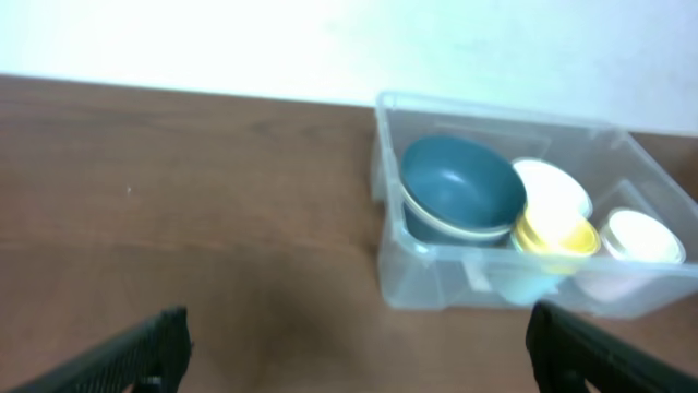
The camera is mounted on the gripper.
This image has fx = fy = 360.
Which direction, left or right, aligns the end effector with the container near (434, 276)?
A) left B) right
B
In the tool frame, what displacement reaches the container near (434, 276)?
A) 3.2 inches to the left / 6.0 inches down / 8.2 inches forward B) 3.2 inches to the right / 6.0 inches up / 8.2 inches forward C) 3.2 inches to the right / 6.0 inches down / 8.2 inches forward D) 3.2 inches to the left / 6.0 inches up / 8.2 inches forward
C
